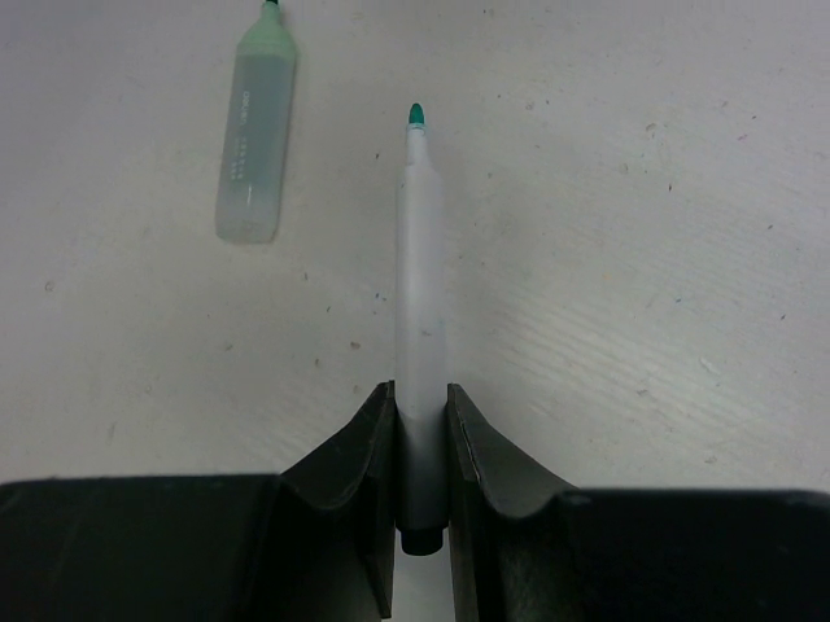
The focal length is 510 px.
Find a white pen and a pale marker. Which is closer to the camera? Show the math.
White pen: pixel (416, 285), depth ≈ 13.0 cm
Pale marker: pixel (254, 143), depth ≈ 19.4 cm
Compare the depths: 13.0 < 19.4
Closer: white pen
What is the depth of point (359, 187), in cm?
19.6
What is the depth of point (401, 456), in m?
0.12
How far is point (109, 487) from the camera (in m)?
0.04
